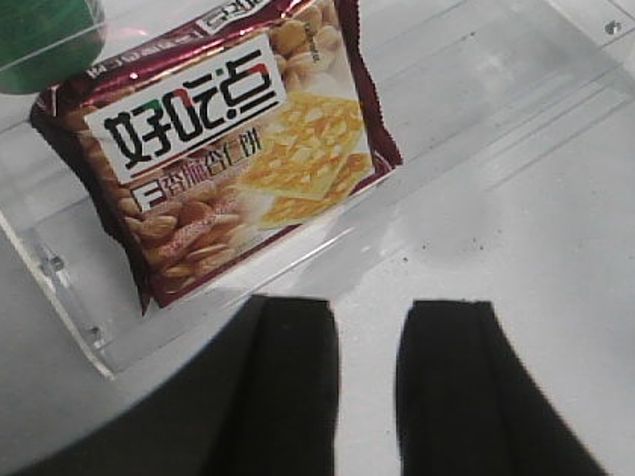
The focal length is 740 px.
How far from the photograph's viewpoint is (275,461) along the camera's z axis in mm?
81

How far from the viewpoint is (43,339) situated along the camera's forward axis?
0.381 metres

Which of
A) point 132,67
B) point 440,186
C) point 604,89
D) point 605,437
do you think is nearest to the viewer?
point 132,67

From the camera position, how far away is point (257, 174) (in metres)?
0.341

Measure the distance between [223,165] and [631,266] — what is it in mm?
215

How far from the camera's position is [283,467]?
8.0 cm

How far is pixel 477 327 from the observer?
10.5cm

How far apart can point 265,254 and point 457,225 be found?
103 mm

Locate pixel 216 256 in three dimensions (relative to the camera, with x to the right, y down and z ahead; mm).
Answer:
(-47, 8, 355)

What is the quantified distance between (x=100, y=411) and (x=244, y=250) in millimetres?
98

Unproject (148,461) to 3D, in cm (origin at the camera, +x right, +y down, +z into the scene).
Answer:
(-1.6, 2.2, 7.6)

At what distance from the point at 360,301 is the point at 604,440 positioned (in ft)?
0.425

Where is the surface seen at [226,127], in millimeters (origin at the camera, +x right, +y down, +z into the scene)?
(-39, -47, 318)

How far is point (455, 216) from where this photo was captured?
1.307 feet

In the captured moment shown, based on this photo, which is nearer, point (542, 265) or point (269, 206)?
point (269, 206)

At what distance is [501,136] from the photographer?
0.423 m

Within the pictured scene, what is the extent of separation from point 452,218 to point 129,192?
6.80 inches

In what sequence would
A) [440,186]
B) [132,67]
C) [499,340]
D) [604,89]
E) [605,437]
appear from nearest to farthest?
[499,340], [132,67], [605,437], [440,186], [604,89]

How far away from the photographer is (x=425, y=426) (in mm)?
84

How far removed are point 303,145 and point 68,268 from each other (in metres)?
0.143

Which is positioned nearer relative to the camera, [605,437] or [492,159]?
[605,437]

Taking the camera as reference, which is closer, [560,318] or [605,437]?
[605,437]

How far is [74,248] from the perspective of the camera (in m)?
0.402
